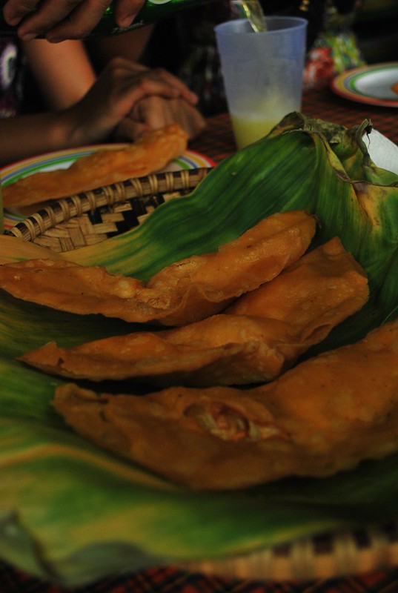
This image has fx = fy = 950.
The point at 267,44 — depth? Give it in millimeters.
807
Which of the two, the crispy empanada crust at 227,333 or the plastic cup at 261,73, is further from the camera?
plastic cup
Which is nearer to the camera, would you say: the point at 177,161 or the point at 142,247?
point at 142,247
